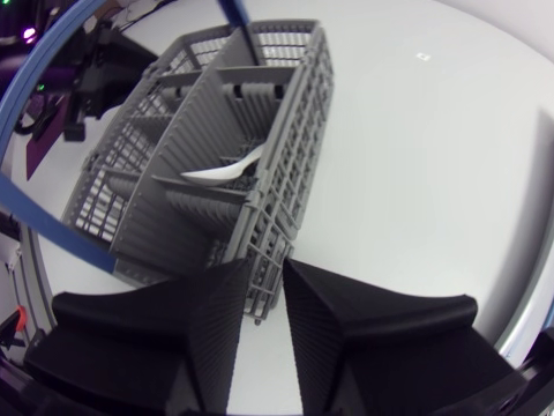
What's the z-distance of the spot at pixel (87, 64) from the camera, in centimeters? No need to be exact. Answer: Close to 17 centimeters.
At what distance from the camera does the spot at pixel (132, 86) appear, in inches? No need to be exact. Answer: Depth: 8 inches.
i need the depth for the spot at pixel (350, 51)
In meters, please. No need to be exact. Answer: It's about 0.32 meters away.
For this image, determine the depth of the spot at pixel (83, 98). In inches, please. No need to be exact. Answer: Looks like 7 inches.
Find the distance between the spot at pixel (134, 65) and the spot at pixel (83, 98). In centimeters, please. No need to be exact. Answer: It comes to 8 centimeters.
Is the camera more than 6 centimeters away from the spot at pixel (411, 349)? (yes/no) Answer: no
